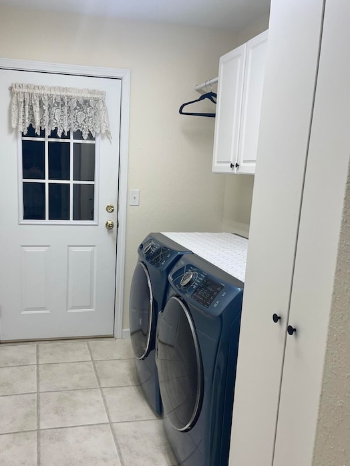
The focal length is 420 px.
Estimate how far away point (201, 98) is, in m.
2.933
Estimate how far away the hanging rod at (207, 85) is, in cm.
285.6
